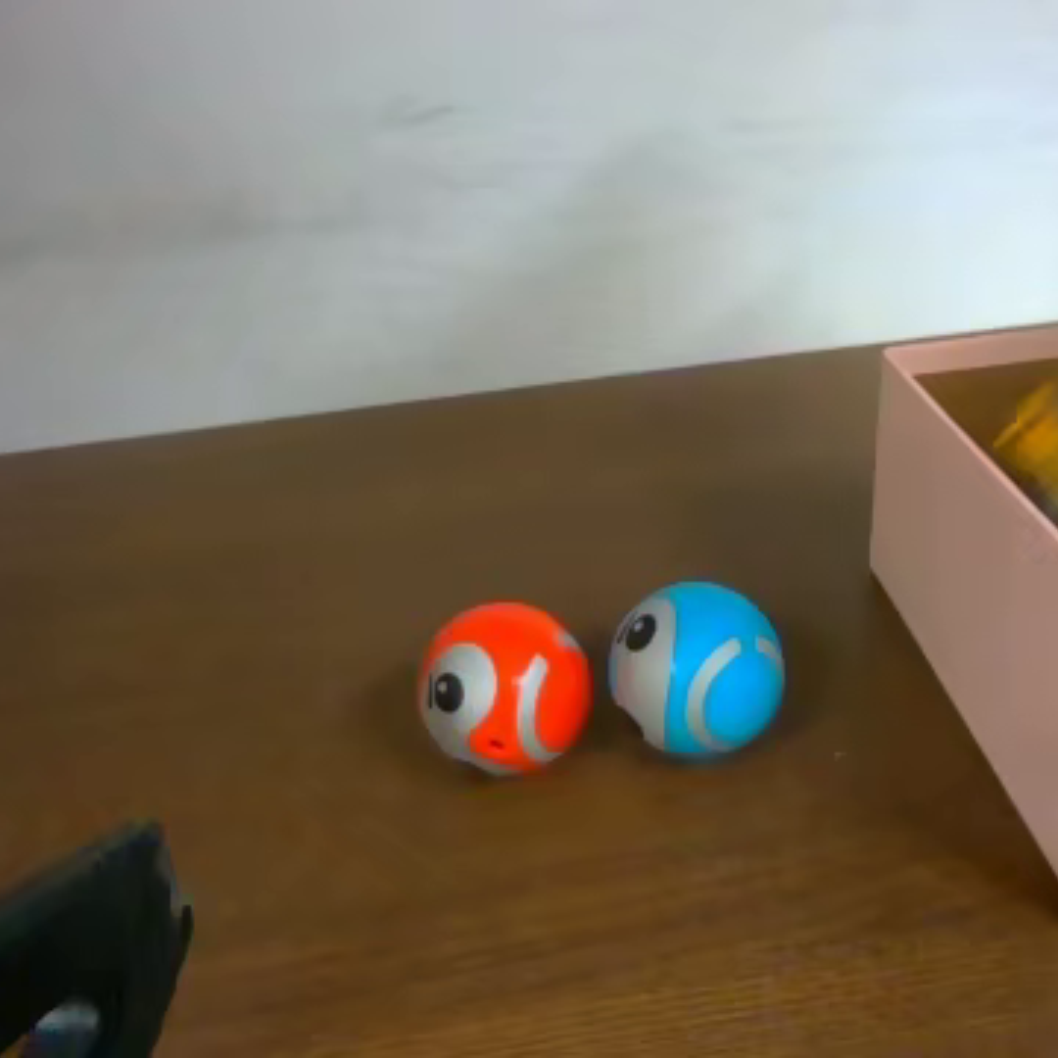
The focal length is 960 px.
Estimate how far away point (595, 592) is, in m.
0.425
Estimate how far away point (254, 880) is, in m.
0.306
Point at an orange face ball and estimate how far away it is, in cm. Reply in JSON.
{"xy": [506, 662], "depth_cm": 30.4}
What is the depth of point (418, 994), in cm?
26.7
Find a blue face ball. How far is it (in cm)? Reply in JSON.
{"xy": [695, 656], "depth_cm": 30.2}
